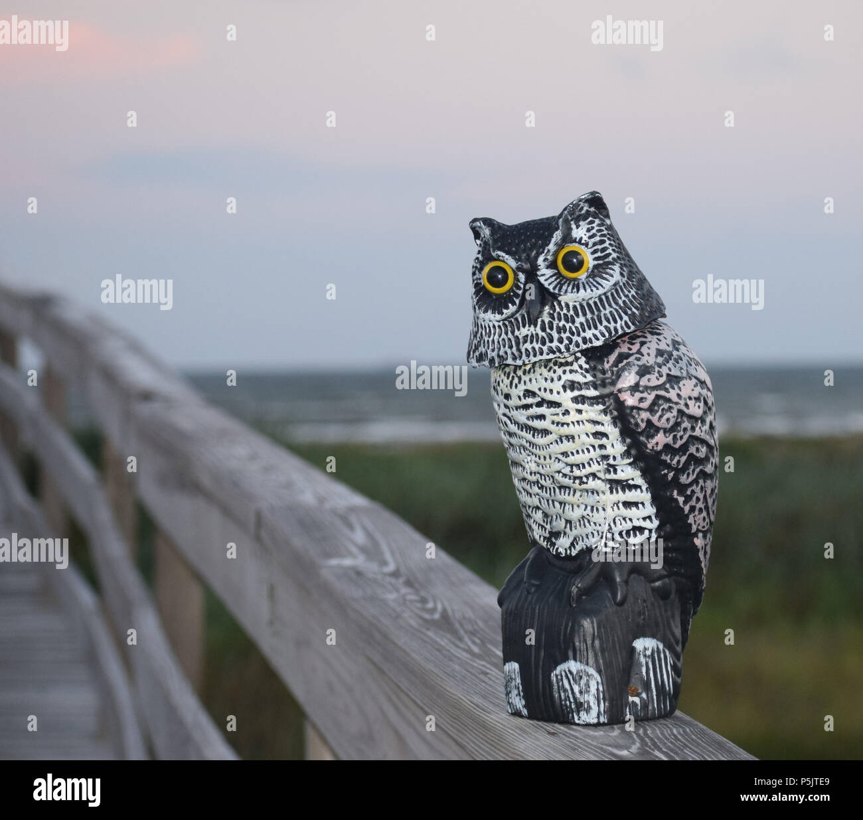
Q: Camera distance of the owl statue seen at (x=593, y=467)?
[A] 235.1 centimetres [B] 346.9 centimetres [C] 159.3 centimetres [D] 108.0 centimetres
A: [D]
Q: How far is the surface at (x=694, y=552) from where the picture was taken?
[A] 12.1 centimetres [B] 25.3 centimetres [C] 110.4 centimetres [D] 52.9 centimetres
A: [C]
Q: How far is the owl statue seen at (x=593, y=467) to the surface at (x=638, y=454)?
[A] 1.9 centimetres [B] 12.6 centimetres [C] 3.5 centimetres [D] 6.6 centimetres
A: [C]
